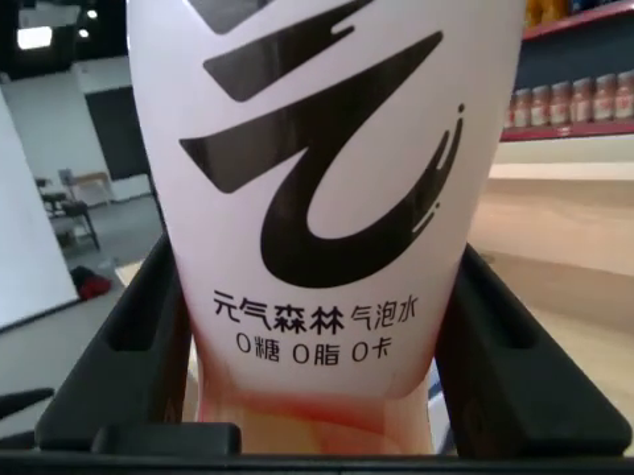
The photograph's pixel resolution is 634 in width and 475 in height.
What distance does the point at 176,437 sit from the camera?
0.198 feet

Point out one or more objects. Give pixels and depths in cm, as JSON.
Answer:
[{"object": "pink bottle", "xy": [316, 132], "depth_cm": 6.1}]

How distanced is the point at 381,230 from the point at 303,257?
0.013m

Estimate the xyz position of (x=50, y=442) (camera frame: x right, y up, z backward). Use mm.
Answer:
(-40, -31, -60)

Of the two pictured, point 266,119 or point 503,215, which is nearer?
point 266,119

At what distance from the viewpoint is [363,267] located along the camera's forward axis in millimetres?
73

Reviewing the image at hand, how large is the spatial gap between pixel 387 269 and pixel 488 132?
0.089ft

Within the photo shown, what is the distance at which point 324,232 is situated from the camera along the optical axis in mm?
69

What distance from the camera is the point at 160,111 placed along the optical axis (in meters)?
0.065

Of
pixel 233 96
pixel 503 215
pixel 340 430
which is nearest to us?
pixel 233 96

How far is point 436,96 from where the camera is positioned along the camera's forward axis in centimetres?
6.2

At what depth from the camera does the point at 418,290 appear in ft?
0.265

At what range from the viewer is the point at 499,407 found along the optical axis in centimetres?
7.5

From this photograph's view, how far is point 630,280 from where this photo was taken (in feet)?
1.919

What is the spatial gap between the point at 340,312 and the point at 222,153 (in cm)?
3.4

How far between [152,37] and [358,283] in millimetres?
51

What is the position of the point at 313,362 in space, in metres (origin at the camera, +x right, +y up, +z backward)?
(-0.001, -0.024, -0.082)

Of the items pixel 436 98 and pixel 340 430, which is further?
pixel 340 430
